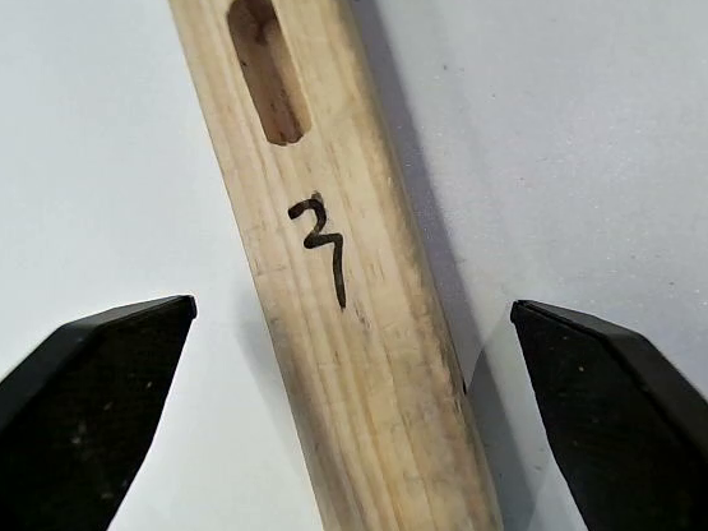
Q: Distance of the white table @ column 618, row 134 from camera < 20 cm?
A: yes
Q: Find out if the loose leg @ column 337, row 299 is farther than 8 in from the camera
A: no
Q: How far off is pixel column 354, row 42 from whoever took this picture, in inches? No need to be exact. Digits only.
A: 3
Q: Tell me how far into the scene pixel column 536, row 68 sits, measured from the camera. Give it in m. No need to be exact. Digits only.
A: 0.10
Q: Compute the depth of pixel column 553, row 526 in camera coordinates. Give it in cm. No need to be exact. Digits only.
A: 10
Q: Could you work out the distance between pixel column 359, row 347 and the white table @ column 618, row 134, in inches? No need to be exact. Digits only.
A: 3
